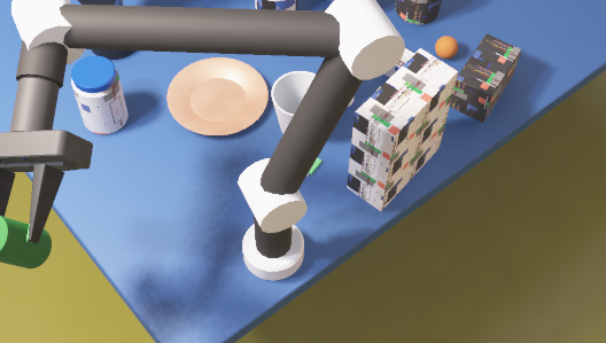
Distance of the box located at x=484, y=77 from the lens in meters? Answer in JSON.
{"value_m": 1.38}
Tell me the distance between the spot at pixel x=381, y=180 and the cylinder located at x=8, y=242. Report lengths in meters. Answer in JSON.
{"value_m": 0.53}
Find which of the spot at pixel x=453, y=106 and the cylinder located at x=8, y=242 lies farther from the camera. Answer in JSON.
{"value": "spot at pixel x=453, y=106"}
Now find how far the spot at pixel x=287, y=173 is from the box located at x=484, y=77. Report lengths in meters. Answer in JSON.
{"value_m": 0.46}
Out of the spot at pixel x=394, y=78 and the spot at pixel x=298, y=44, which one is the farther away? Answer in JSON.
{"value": "spot at pixel x=394, y=78"}
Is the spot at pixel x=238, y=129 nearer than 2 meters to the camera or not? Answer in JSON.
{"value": true}
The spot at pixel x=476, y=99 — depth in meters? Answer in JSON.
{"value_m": 1.38}
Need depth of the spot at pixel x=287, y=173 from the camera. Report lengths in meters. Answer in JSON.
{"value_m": 1.08}
